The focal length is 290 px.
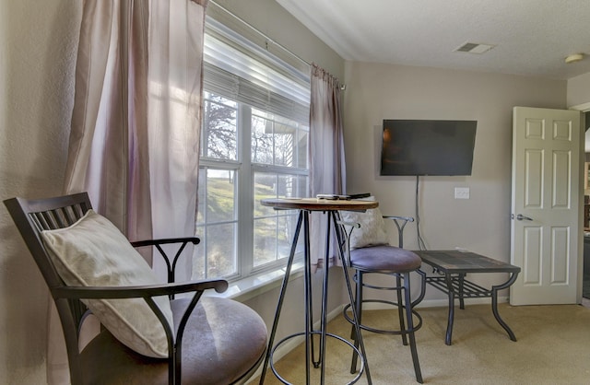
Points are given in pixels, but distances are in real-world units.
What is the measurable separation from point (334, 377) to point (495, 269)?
61.3 inches

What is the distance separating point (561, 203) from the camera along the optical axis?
9.86 ft

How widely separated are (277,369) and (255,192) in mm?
1181

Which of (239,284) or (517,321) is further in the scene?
(517,321)

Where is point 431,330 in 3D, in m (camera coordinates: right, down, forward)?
(1.17, 1.18, 2.45)

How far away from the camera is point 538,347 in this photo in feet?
7.15

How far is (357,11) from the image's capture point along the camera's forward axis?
2.01m

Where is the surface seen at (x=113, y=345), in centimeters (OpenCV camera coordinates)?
(-51, 43, 81)

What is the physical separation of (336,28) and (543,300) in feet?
11.2

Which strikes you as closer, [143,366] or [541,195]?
[143,366]

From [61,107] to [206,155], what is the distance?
2.27 ft

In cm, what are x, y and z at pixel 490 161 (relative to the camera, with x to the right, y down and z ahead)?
(206, -32, 302)

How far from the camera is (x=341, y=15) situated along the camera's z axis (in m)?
2.07

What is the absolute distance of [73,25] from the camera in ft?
3.27

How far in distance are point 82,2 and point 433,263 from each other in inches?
106

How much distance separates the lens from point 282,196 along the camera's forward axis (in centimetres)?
220

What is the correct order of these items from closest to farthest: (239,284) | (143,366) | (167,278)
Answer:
(143,366)
(167,278)
(239,284)

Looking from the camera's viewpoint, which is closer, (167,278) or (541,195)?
(167,278)

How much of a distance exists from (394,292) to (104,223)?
2710mm

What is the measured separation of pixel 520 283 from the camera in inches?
117

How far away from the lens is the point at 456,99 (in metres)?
2.96

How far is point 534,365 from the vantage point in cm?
196

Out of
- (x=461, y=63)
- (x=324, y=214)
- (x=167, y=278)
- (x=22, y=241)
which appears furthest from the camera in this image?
(x=461, y=63)
